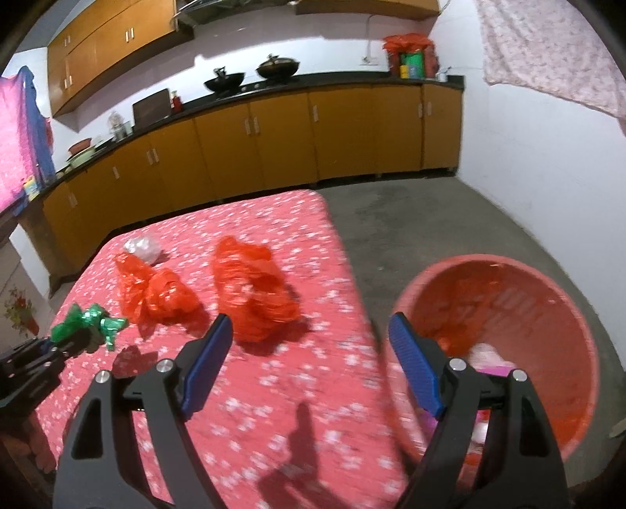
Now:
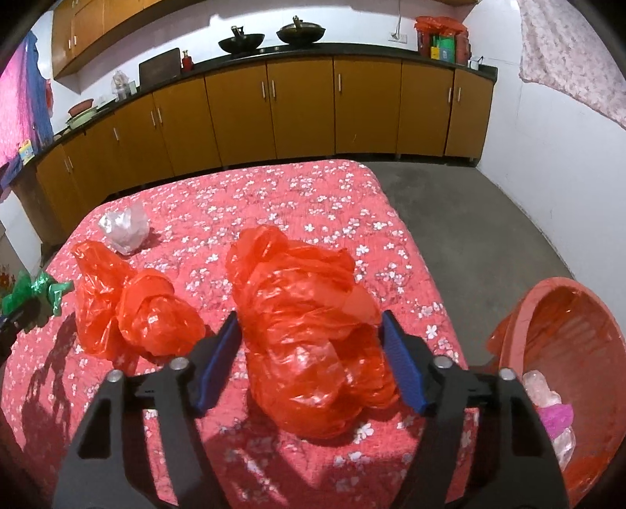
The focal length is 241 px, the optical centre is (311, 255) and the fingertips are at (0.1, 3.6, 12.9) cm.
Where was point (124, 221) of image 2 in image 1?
[143, 244]
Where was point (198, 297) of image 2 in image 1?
[195, 286]
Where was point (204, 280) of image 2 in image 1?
[198, 277]
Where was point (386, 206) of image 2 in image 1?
[321, 221]
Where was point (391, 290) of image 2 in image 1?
[308, 272]
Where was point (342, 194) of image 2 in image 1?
[291, 216]
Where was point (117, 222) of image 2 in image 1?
[138, 245]
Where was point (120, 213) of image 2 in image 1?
[140, 238]
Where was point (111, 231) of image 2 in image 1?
[134, 251]
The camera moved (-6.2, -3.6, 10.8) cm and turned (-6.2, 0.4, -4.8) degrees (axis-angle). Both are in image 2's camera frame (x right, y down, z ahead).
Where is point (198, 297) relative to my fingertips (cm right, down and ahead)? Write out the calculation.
Same point in image 1: (195, 286)
Lens distortion: small
Corrected for the turn = (195, 286) rotated by (6.2, -0.4, 4.8) degrees = (193, 250)
Parallax in y = 250 - 297 = -47 px
Pixels from centre = 250 - 255 = -5 px
Depth = (focal length * move down - pixels from centre * move ahead) / parallax = (241 * (-3.6) - (-5) * 10.8) / (-47) = (-867.6 - (-54)) / (-47) = -813.6 / (-47) = 17.3 cm
Right of the camera ≈ -8.9 cm
Down from the camera ≈ 3.3 cm
Offset = (right, down, depth) - fingertips = (-8.9, 3.3, 17.3) - (0.1, 3.6, 12.9) = (-9.0, -0.3, 4.4) cm
Would closing now pinch that exact spot? no
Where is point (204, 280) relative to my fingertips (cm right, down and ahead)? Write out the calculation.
Same point in image 1: (198, 277)
Lens distortion: small
Corrected for the turn = (198, 277) rotated by (6.2, -0.4, 4.8) degrees = (196, 241)
Parallax in y = 241 - 280 = -39 px
Pixels from centre = 241 - 255 = -14 px
Depth = (focal length * move down - pixels from centre * move ahead) / parallax = (241 * (-3.6) - (-14) * 10.8) / (-39) = (-867.6 - (-151.2)) / (-39) = -716.4 / (-39) = 18.4 cm
Right of the camera ≈ -8.9 cm
Down from the camera ≈ 2.0 cm
Offset = (right, down, depth) - fingertips = (-8.9, 2.0, 18.4) - (0.1, 3.6, 12.9) = (-9.0, -1.6, 5.5) cm
Would closing now pinch that exact spot? no
